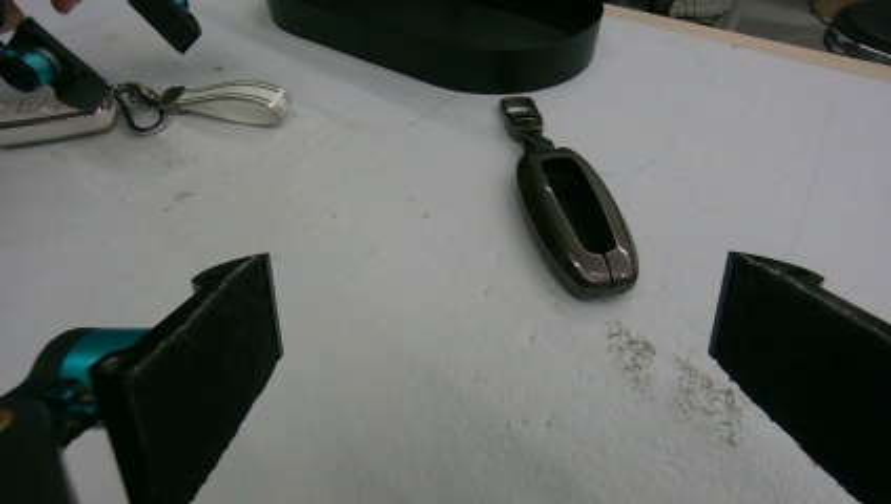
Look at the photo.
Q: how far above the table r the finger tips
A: 6.2 centimetres
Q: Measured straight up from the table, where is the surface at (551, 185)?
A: 1.6 centimetres
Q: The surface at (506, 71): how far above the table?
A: 1.5 centimetres
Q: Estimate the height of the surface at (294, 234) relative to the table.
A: 0.0 centimetres
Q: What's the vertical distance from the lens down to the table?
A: 14.9 centimetres
